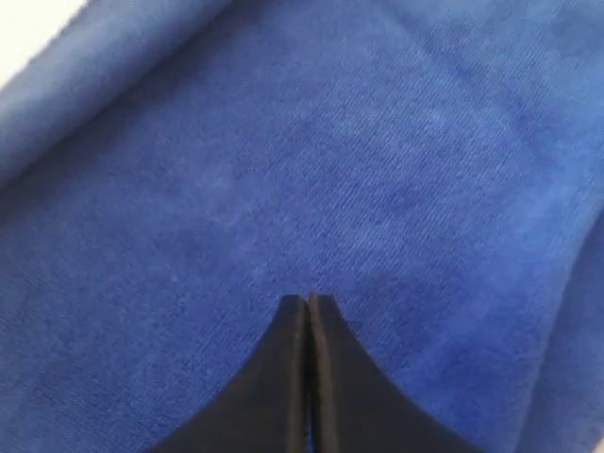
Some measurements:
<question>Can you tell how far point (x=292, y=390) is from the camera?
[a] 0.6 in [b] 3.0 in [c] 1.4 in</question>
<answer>b</answer>
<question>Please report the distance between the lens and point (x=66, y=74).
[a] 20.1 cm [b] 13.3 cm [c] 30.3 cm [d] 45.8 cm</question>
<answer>b</answer>
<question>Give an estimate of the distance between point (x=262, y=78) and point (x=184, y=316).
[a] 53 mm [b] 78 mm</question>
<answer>b</answer>
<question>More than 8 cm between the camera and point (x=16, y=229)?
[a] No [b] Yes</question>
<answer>b</answer>
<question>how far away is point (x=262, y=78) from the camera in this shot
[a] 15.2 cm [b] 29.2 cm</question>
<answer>a</answer>
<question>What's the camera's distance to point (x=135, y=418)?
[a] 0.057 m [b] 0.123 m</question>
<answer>b</answer>
